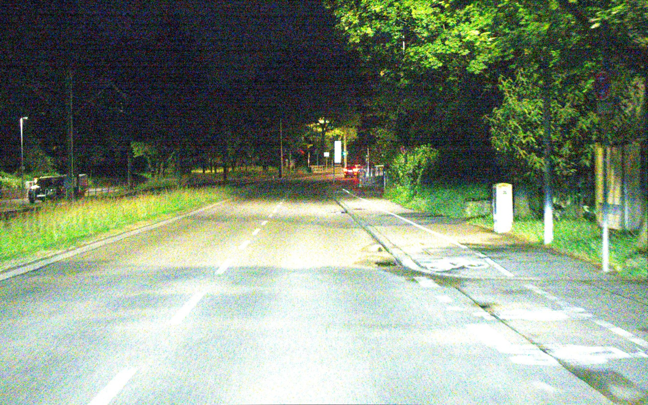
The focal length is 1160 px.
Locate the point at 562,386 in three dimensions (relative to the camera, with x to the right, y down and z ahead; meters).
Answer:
(1.77, 1.38, 8.51)

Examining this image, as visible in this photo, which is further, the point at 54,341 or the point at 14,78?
the point at 14,78

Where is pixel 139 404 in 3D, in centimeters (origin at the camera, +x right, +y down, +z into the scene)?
(-122, 136, 772)

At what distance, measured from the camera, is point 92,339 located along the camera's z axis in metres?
10.7

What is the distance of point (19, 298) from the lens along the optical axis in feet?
45.6

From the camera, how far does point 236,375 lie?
8.83 metres

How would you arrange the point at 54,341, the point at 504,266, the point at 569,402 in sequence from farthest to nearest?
the point at 504,266, the point at 54,341, the point at 569,402

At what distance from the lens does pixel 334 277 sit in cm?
1701

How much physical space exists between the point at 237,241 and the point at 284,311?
12.3 meters

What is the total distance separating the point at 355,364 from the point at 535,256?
10.7m

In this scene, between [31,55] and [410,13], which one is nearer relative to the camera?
[410,13]

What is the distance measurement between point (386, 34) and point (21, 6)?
93.7ft

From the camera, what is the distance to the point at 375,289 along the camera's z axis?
15414 mm

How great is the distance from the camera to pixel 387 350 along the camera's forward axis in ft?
33.1

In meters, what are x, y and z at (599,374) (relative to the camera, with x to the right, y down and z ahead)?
(2.15, 1.35, 8.94)

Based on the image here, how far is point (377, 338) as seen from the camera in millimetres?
10794

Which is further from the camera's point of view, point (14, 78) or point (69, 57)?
point (69, 57)

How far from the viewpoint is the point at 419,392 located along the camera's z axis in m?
8.27

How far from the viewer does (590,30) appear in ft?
62.7

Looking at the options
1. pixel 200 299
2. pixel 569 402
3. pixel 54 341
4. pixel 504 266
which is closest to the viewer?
pixel 569 402

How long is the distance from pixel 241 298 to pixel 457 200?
2712cm

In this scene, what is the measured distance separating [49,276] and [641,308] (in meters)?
8.56

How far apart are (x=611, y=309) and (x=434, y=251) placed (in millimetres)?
8168
